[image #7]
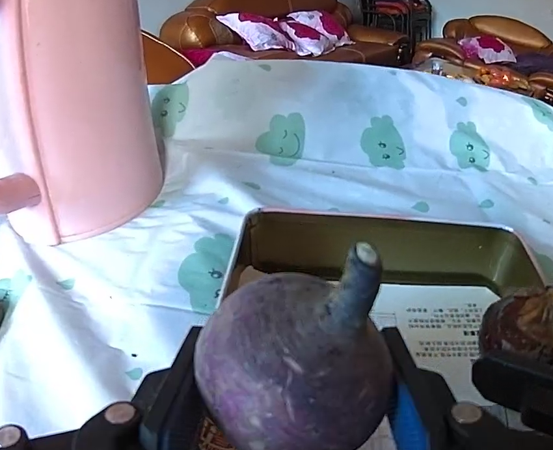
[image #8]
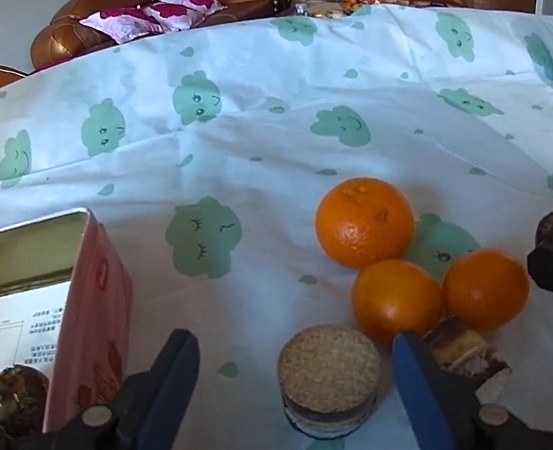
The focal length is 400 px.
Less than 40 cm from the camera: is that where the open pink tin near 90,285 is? yes
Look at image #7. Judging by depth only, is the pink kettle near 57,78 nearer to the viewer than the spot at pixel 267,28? yes
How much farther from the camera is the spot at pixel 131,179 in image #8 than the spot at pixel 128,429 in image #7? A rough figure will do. 21 cm
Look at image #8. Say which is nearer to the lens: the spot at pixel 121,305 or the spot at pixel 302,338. the spot at pixel 302,338
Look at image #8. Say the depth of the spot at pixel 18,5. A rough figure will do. 190 cm
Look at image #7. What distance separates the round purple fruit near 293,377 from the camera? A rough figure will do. 8 cm
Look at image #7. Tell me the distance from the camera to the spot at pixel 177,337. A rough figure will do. 19 cm
